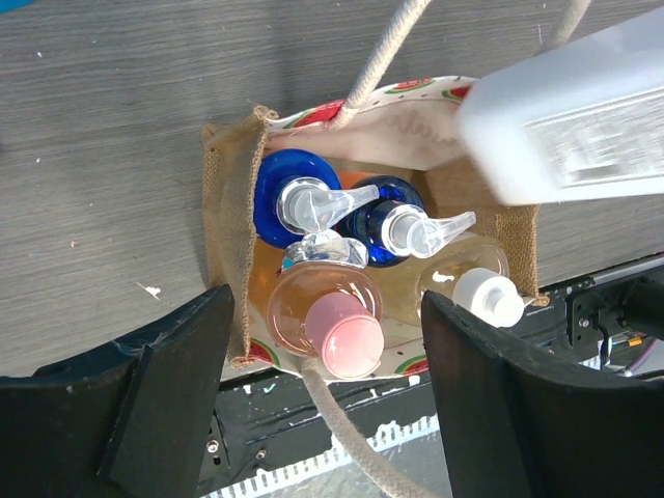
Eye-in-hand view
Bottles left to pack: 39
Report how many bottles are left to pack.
39 bottles
How far back from the lens is the pink-capped bottle at pixel 342,337? Measure in inches. No need to be exact. Say it as you would aloud.
seven inches
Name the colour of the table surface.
The table surface is grey.
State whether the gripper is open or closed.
It is open.
Find the depth of the pale amber bottle at pixel 488,299. Measure in inches. No need to be exact. Say it as you would aloud.
eight inches
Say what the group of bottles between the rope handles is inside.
The bottles are inside a bag with burlap sides.
